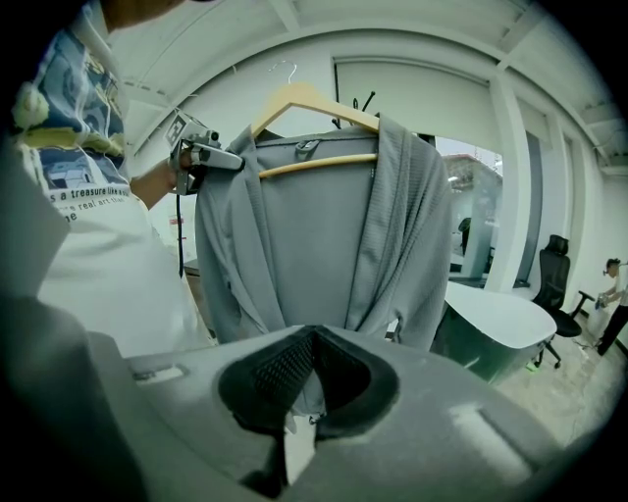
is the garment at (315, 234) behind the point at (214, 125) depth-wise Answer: No.
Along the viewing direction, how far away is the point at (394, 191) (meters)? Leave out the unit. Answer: 0.183
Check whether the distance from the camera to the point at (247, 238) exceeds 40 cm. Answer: No.
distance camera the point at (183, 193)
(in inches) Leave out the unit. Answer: 8.8
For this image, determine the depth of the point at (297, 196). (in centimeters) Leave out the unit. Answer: 21.3
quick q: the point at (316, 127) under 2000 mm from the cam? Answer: Yes.
